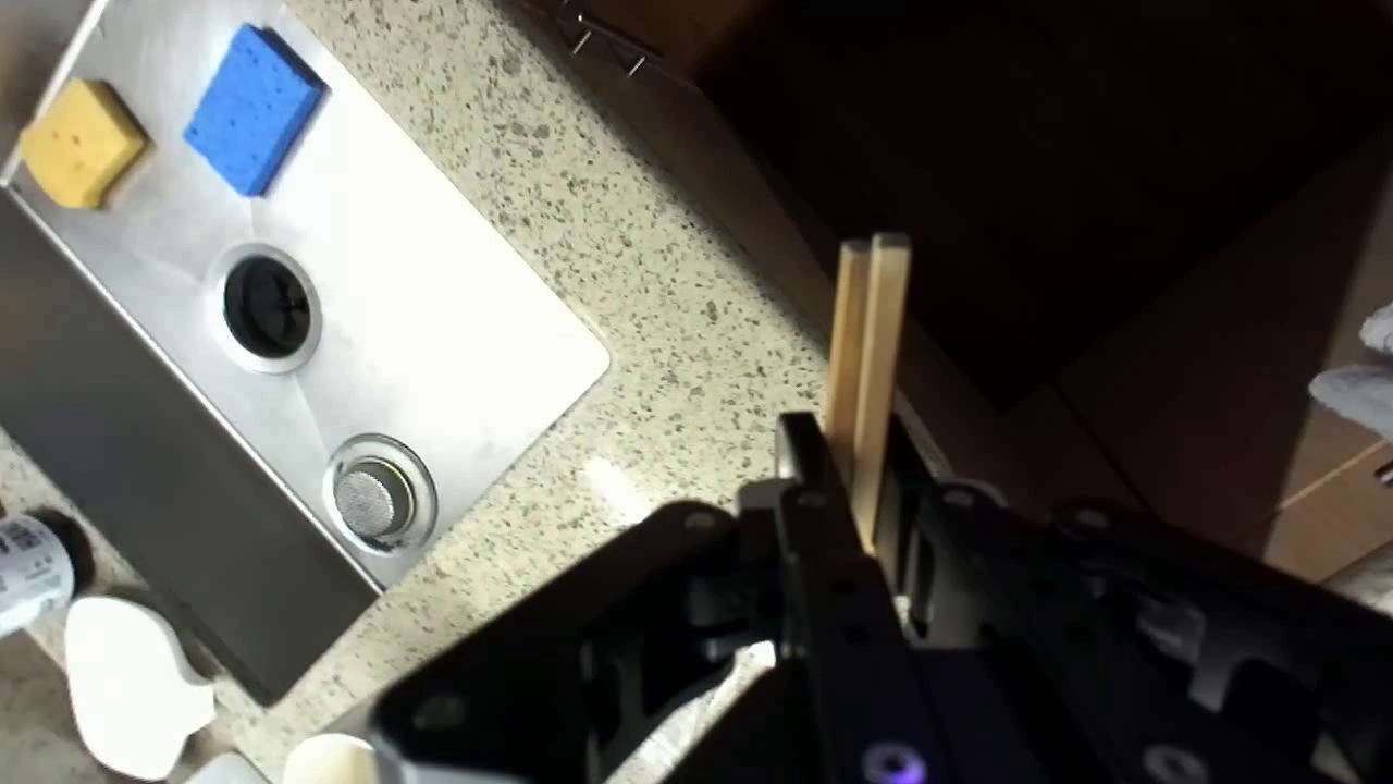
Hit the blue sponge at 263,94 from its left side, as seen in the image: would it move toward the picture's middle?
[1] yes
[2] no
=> [1] yes
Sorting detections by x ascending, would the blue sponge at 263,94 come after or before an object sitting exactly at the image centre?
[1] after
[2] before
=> [2] before
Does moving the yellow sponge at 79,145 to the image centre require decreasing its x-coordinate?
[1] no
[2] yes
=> [1] no
